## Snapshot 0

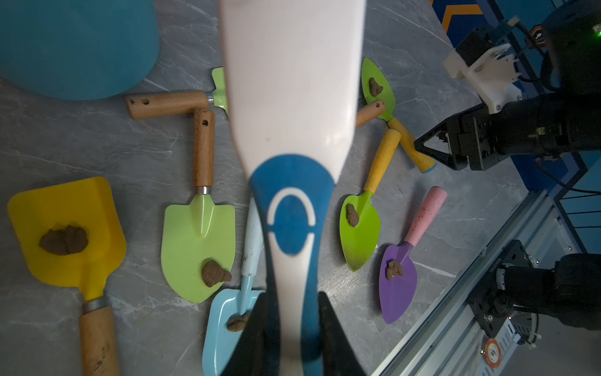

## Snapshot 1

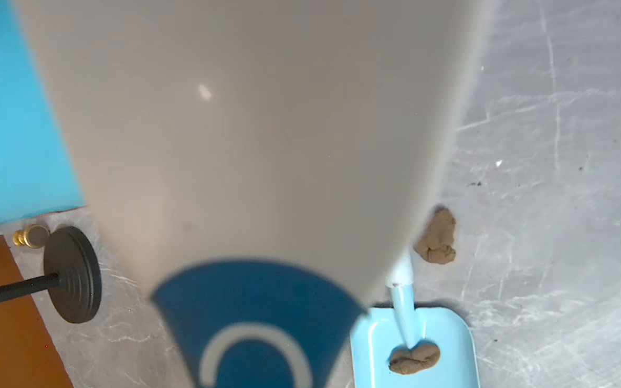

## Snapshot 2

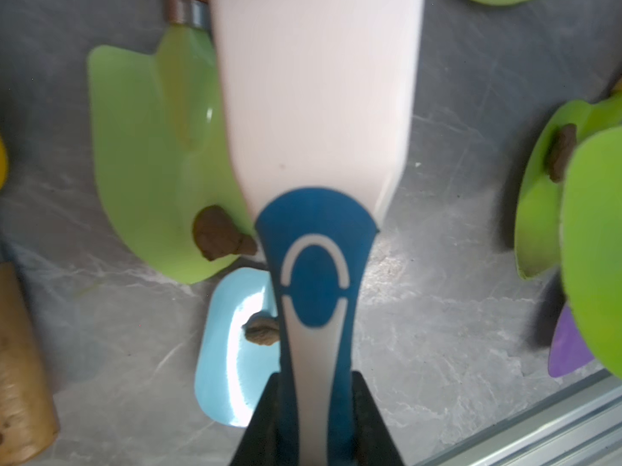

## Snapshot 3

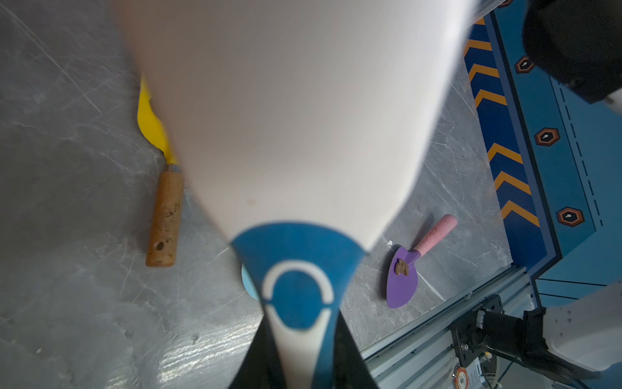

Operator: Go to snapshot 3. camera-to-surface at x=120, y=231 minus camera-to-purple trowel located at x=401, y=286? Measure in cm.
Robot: Something like -15.0 centimetres.
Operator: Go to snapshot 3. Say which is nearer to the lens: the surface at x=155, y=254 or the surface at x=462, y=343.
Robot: I'd say the surface at x=155, y=254.
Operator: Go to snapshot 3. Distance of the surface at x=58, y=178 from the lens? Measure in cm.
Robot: Approximately 18.1 centimetres.
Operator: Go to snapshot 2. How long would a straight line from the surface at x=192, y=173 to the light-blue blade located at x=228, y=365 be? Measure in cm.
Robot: approx 9.5 centimetres
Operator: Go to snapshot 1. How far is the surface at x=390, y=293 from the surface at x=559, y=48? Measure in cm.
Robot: Approximately 14.4 centimetres.
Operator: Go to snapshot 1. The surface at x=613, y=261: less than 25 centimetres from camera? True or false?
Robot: True
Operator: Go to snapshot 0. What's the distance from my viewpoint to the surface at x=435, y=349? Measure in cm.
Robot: Approximately 32.1 centimetres.
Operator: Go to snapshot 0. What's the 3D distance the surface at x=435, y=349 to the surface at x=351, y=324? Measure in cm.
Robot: 16.0 centimetres or so.
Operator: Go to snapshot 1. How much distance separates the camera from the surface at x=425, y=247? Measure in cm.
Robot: I'd estimate 21.3 centimetres.
